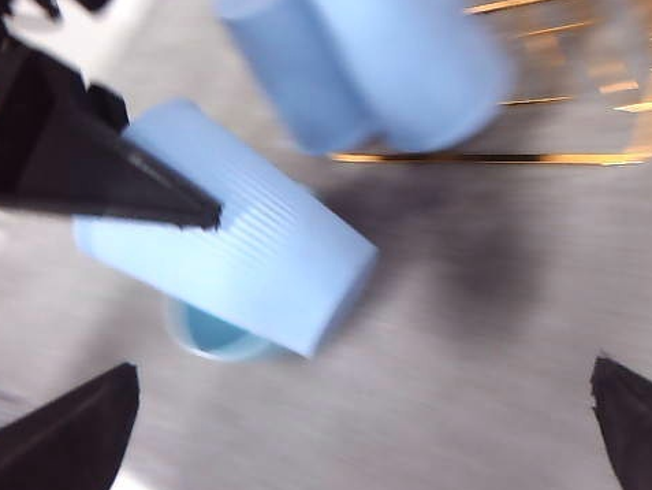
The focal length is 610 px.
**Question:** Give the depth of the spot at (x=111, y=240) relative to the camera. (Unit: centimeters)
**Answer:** Close to 24.3 cm.

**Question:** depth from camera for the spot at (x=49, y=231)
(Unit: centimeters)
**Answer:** The depth is 72.8 cm.

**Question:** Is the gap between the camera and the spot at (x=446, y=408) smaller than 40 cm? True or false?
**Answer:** True.

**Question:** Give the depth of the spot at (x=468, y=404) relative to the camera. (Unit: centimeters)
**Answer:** Approximately 30.7 cm.

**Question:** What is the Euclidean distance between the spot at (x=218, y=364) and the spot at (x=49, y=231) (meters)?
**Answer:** The distance is about 0.385 m.

